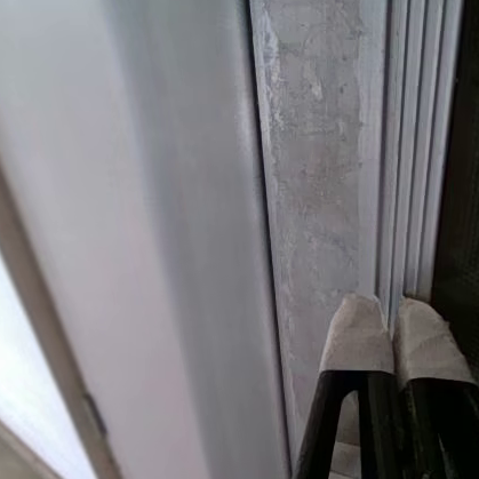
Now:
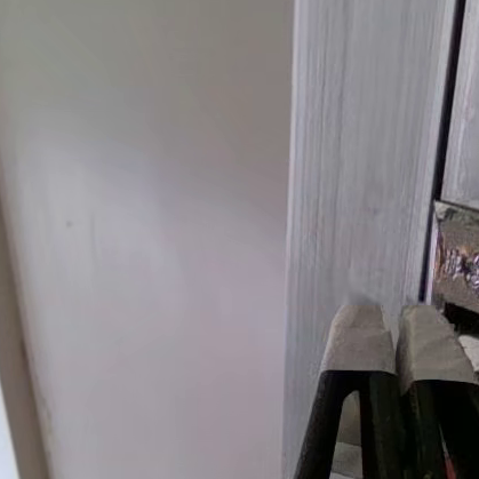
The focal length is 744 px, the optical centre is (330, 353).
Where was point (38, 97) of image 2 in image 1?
out of view
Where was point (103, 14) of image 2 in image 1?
out of view
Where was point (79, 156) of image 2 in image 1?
out of view
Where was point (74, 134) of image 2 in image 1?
out of view
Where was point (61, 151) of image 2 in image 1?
out of view
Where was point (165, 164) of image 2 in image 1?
out of view
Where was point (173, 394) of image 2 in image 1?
out of view
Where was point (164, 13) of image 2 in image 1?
out of view
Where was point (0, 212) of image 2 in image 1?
out of view
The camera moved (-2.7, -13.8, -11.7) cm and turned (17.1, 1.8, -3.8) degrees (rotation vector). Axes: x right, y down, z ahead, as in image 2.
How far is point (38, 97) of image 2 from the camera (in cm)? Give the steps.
In image 1: out of view, so can't triangulate
Depth ≈ 60.0 cm
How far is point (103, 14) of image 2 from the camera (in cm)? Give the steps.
In image 1: out of view, so can't triangulate
Depth ≈ 51.0 cm
